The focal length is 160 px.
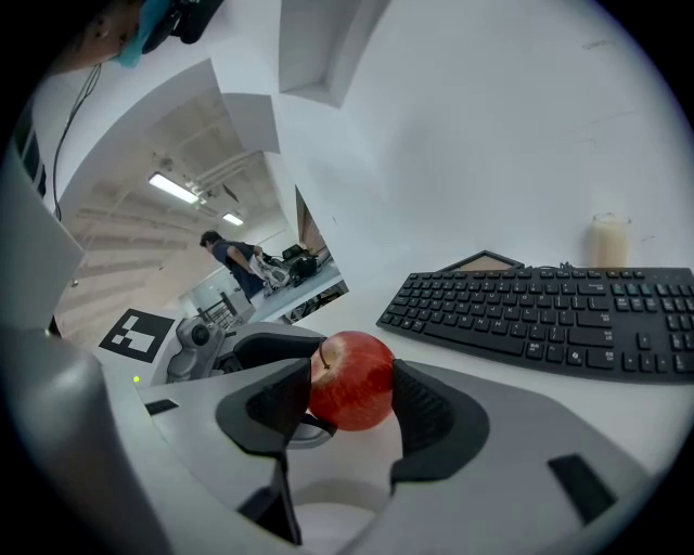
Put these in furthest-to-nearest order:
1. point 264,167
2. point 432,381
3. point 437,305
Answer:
point 264,167
point 437,305
point 432,381

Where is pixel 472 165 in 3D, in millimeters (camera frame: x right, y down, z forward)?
(228, -210, 224)

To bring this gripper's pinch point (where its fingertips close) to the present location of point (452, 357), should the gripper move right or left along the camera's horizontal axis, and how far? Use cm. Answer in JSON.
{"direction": "right", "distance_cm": 12.4}

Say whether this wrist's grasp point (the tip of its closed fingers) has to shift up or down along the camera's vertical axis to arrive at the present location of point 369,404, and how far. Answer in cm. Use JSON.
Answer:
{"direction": "down", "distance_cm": 3.5}

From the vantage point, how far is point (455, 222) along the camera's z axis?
0.332 meters

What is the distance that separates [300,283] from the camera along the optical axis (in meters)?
1.221

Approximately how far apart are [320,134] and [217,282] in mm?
5258

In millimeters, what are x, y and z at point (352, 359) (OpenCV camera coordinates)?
(3, 56, 106)

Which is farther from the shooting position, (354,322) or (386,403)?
(354,322)

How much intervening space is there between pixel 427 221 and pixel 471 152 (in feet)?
0.703

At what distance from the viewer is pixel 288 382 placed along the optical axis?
0.080m

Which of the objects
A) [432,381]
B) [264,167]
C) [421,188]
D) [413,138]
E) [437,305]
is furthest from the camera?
[264,167]

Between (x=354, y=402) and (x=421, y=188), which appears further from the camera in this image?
(x=421, y=188)

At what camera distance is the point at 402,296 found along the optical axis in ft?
0.913

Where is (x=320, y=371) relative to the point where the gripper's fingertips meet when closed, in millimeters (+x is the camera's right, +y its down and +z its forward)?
(-13, 12, 0)

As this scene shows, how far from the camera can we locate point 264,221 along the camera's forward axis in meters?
4.781

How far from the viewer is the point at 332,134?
44.0 cm

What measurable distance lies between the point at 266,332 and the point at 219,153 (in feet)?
11.928

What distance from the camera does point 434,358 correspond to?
17.0 centimetres

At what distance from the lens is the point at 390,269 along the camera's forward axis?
50.0cm

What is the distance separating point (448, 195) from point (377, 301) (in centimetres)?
29.1

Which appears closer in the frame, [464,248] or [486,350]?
[486,350]

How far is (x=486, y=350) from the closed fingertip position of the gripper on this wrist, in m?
0.148

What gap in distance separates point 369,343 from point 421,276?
0.698 feet

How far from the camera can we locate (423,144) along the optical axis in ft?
0.932

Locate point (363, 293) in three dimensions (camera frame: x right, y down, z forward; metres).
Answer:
(0.040, 0.039, 0.441)

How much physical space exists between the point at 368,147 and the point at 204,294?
550.2 cm
